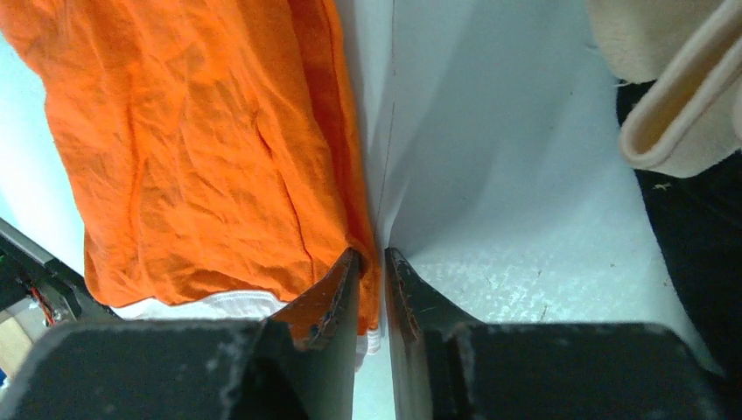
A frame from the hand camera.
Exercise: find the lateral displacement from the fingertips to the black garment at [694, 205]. 7.3 cm right
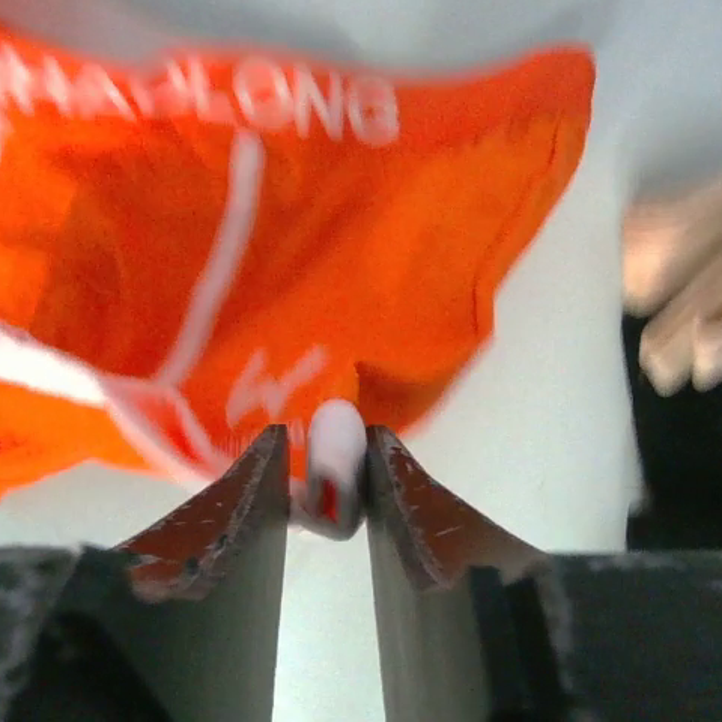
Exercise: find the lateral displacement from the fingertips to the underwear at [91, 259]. 9.5 cm left
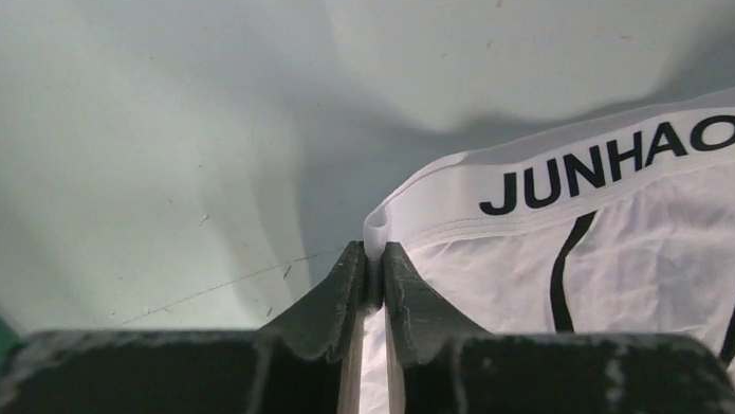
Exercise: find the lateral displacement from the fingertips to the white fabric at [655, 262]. 13.4 cm right
